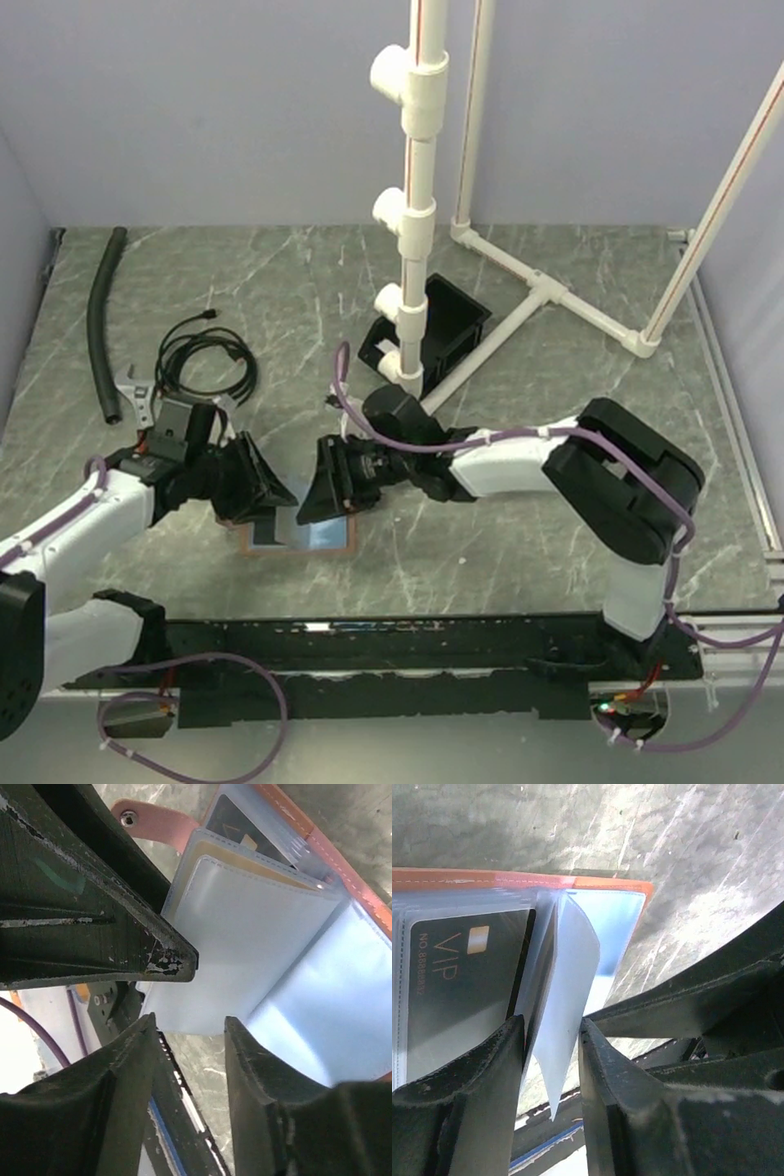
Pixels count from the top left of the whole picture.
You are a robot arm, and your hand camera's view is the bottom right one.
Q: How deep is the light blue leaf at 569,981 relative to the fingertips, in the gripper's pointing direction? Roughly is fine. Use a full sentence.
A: In the gripper's forward direction, the gap from the tips to the light blue leaf at 569,981 measures 2 cm.
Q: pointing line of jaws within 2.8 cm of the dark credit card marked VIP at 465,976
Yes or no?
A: no
